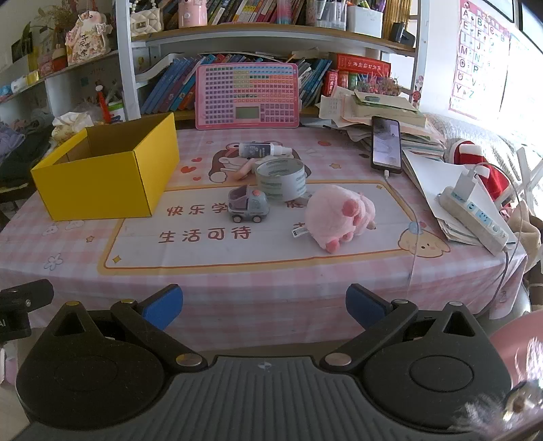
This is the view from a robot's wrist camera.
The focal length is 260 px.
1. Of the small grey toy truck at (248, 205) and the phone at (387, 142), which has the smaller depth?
the small grey toy truck
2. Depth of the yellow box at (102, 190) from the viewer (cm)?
35.2 cm
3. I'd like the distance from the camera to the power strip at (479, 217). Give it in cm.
34.6 cm
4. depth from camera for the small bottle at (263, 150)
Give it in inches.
21.5 in
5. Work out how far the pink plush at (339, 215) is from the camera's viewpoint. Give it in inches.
12.0 in
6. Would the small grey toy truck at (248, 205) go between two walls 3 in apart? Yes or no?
yes
